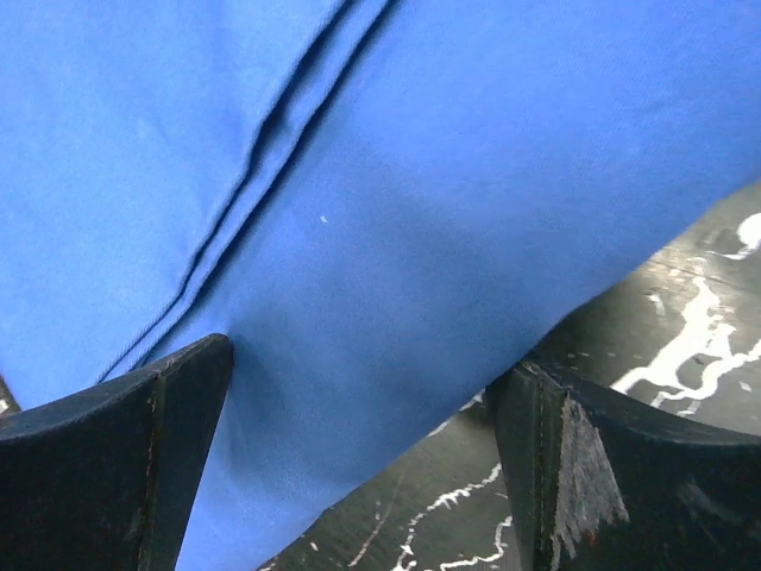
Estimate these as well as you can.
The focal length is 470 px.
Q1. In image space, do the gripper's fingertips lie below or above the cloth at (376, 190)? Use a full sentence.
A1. The gripper's fingertips appear below the cloth at (376, 190) in the photo.

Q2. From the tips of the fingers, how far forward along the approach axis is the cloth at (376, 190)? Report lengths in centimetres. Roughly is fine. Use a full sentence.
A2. Projected onto the approach axis, the distance from the fingertips to the cloth at (376, 190) comes to 1 cm.

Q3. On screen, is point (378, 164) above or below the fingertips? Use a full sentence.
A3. In the 2D image, point (378, 164) is above the fingertips.

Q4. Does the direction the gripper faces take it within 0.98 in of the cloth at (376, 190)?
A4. no

